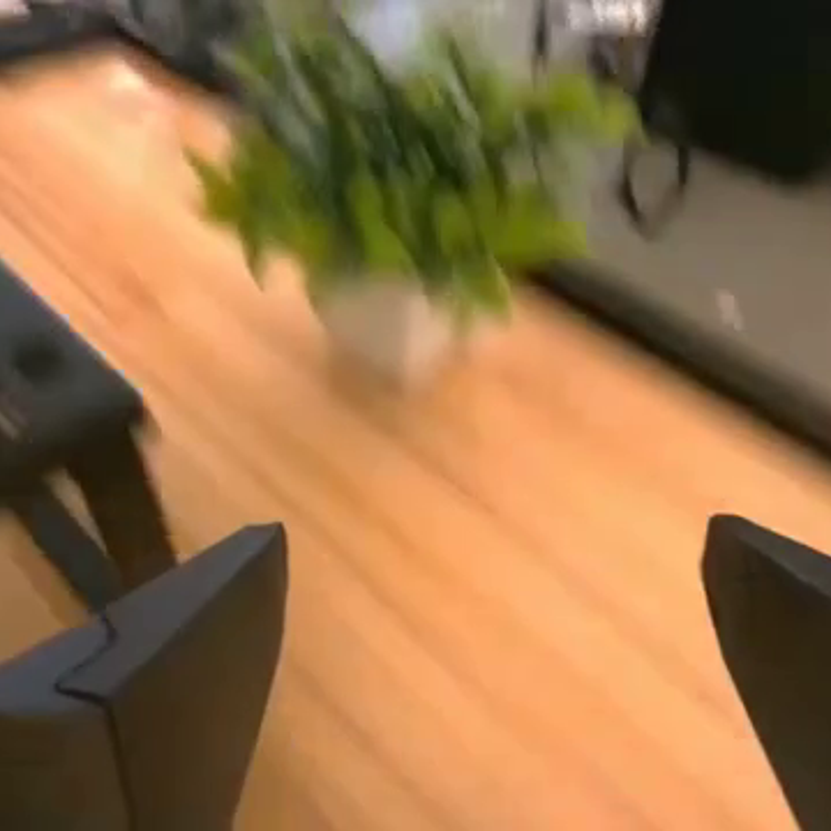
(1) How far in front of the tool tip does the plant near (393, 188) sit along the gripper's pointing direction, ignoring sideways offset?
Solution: about 18.2 cm
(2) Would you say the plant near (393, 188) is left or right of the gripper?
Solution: left
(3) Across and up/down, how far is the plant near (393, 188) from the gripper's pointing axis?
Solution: left 2.6 cm and up 4.0 cm
